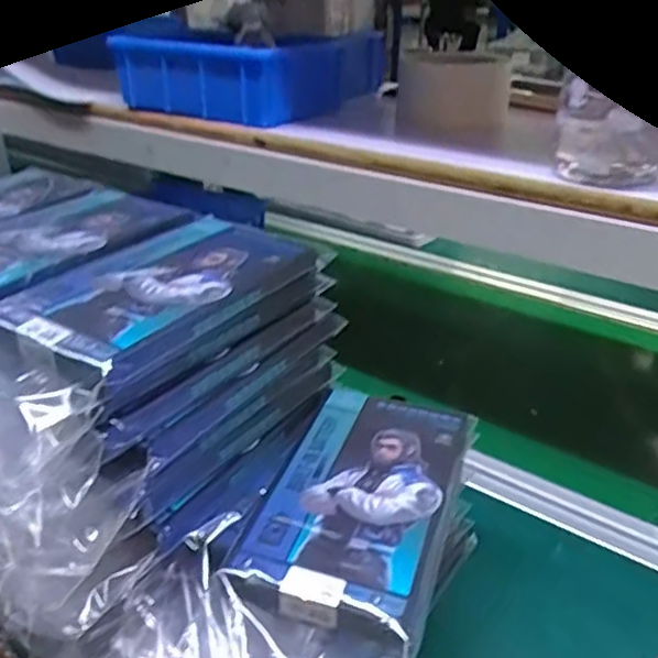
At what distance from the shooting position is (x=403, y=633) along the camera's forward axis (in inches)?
11.74

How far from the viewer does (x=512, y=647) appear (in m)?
0.40

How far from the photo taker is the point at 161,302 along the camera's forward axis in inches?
13.86

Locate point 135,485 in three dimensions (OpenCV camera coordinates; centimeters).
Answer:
(-9.4, 7.6, 33.1)

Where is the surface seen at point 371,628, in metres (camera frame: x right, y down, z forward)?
(0.019, 0.134, 0.305)

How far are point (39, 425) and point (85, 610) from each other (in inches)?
3.59

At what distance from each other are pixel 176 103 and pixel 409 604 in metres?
0.47

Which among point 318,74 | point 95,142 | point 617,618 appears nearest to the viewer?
point 617,618

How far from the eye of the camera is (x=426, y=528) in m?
0.35

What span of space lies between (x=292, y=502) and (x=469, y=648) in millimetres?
136

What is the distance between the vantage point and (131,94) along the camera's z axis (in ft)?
2.09

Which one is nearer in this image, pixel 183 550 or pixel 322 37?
pixel 183 550

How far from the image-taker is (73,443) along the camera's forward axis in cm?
31.0

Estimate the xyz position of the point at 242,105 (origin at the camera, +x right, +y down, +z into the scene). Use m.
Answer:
(-0.073, -0.189, 0.576)

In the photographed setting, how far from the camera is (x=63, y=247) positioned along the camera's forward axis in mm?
419

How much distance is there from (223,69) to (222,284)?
0.27 metres

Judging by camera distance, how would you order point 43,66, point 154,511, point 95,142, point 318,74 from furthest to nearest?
point 43,66, point 95,142, point 318,74, point 154,511

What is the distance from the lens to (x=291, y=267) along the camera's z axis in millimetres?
405

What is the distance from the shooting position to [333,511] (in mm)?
365

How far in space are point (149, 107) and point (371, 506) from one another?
444 mm

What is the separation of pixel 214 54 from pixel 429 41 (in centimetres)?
18.8

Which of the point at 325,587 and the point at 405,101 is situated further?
the point at 405,101
